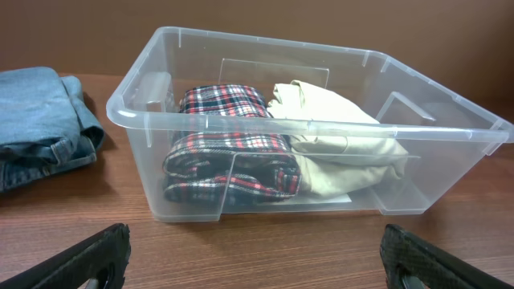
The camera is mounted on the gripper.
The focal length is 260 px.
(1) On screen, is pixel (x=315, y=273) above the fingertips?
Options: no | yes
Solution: no
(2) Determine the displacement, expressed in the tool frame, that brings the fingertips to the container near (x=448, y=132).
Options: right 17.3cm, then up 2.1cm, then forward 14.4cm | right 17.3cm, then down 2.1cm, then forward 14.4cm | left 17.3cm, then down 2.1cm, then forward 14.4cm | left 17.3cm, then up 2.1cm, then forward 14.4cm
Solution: right 17.3cm, then down 2.1cm, then forward 14.4cm
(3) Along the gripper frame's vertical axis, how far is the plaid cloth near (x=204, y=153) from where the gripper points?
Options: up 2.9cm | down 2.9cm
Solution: down 2.9cm
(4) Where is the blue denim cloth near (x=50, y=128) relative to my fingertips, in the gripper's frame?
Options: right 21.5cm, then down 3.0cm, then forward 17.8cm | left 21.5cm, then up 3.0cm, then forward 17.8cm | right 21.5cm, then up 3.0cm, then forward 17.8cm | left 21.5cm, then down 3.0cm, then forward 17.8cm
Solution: left 21.5cm, then down 3.0cm, then forward 17.8cm
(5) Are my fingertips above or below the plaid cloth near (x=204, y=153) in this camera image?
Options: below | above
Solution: below
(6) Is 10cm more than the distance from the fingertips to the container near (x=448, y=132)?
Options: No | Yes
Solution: No
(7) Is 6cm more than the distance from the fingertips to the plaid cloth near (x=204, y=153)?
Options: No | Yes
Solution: No
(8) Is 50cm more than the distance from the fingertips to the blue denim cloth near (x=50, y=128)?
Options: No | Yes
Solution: Yes
